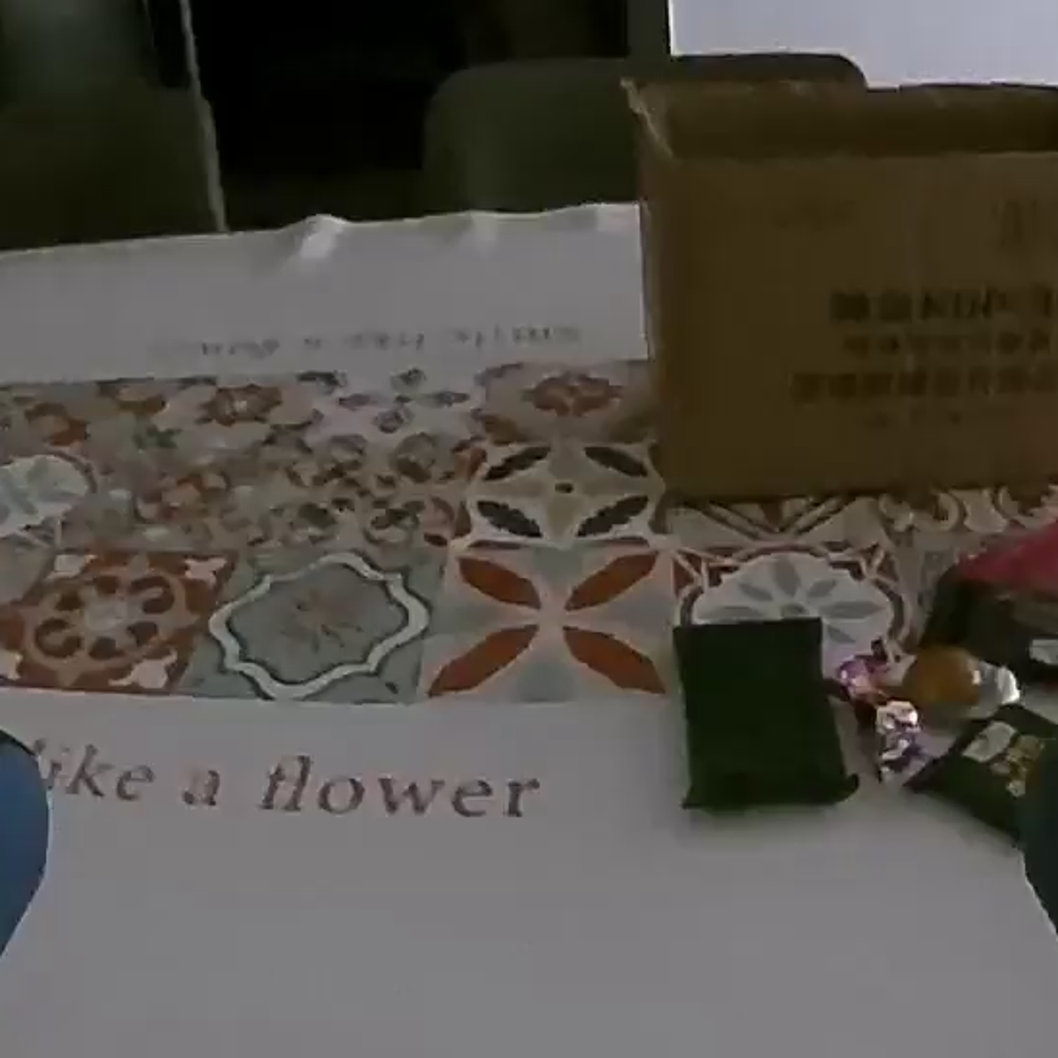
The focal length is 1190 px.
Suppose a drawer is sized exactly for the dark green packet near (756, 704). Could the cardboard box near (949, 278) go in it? No.
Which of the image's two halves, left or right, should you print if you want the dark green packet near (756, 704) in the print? Right.
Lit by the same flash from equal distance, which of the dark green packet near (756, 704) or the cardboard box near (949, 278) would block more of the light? The cardboard box.
